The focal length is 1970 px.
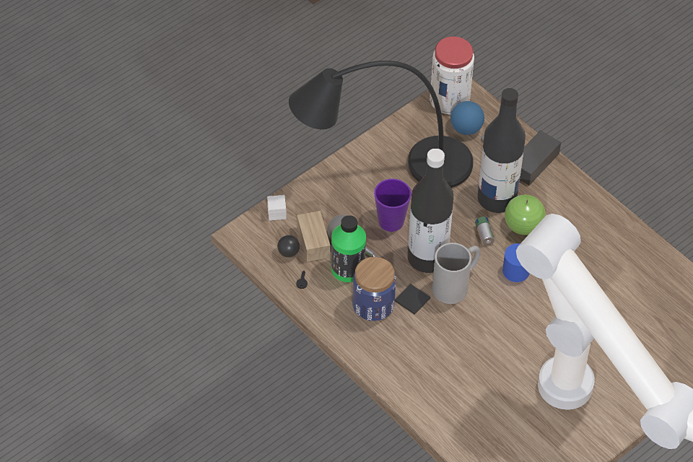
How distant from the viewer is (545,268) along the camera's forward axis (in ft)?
10.614

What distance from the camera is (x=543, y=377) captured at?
3.493 m

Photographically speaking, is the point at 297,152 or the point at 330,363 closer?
the point at 330,363

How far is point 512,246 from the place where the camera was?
364.4cm

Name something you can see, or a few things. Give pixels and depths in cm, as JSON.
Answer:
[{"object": "mug", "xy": [452, 271], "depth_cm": 354.7}, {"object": "jar", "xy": [452, 72], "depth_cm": 379.3}]

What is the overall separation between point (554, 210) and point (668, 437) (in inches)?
27.12

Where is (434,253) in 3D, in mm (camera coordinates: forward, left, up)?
(3620, -162, -40)

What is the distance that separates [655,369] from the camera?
3210 mm

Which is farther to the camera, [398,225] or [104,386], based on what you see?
[104,386]

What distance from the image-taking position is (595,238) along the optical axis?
3722 millimetres

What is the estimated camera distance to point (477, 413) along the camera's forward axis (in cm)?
348.6

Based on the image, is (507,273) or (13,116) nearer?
(507,273)

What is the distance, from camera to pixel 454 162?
3804 millimetres

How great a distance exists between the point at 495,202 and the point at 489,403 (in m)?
0.428

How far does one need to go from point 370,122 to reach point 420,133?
1.238 m

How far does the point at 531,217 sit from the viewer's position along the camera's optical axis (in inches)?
144.60

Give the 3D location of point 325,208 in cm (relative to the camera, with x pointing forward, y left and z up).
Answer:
(375.5, 4.1, 4.2)

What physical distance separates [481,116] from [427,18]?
153.4 centimetres
